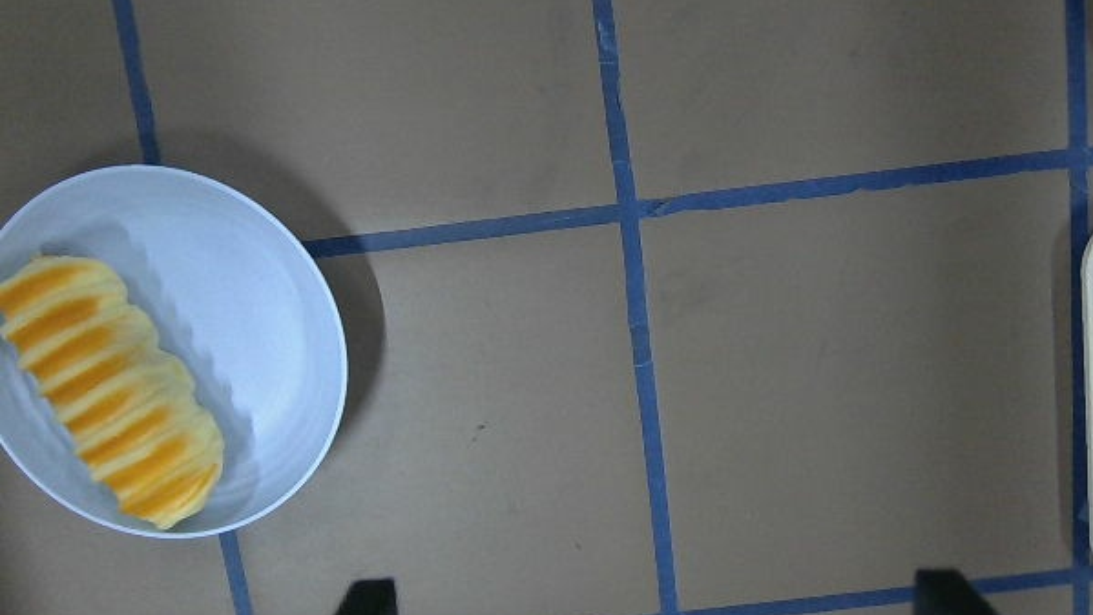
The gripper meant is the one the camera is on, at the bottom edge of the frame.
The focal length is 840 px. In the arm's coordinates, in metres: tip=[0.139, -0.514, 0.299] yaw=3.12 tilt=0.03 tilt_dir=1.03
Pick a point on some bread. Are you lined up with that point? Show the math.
Bread: at (119, 393)
Going straight down, the gripper lands at: (620, 327)
Gap right in the image ≈ -0.254 m
Gap up in the image ≈ -0.021 m
Image right, in the arm's axes = (cos(yaw), sin(yaw)) = (cos(3.12), sin(3.12)) = (-1.000, 0.022)
Image up, in the arm's axes = (-sin(yaw), cos(yaw)) = (-0.022, -1.000)
Move = gap right * image right + gap up * image up = -0.254 * (-1.000, 0.022) + (-0.021) * (-0.022, -1.000) = (0.254, 0.015) m
Target = tip + move = (0.139, -0.514) + (0.254, 0.015) = (0.393, -0.499) m
Distance to move = sqrt(0.254^2 + 0.015^2) = 0.254 m
Lined up (within 0.02 m)? 0.254 >= 0.02, so no
